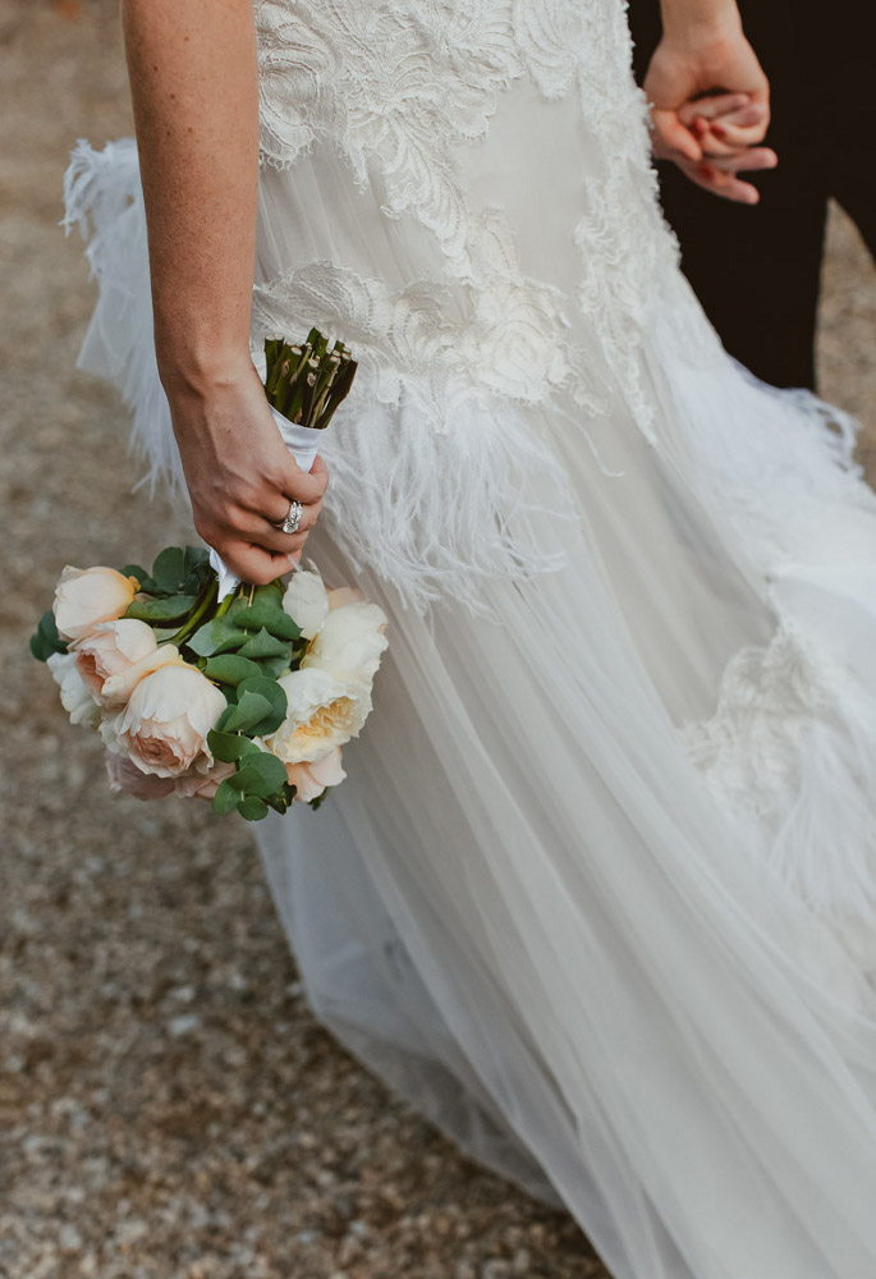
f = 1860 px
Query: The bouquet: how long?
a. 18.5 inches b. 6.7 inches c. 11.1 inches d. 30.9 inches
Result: c.
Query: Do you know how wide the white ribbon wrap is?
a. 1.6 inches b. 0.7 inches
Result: a.
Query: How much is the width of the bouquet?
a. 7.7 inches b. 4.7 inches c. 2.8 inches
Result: a.
